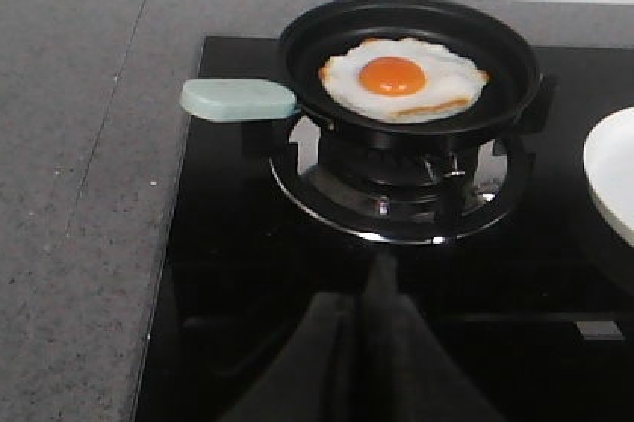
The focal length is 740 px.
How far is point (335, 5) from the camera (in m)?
0.512
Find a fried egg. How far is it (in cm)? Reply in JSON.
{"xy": [409, 79], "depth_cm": 46.1}
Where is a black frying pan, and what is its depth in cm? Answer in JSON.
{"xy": [335, 26], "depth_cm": 51.1}
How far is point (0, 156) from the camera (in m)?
0.497
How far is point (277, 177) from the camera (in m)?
0.480
